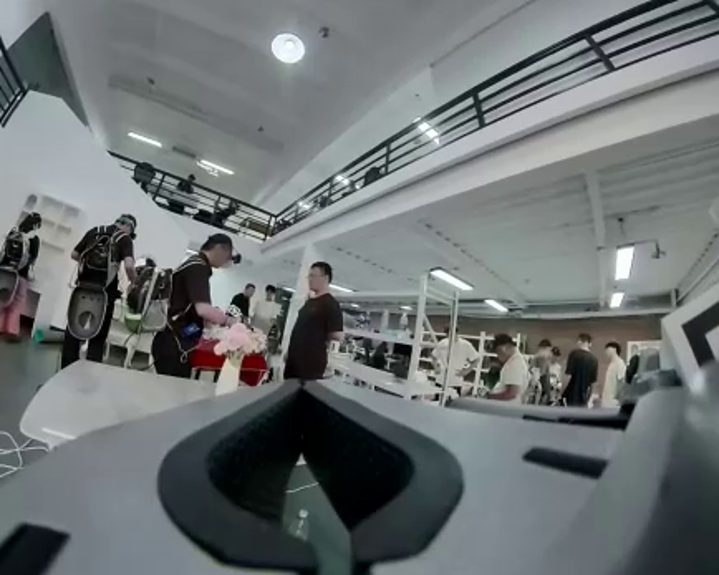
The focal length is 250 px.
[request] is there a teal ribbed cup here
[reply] no
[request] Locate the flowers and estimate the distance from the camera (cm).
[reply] <237, 338>, 79 cm
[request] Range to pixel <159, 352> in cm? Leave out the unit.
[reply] 137
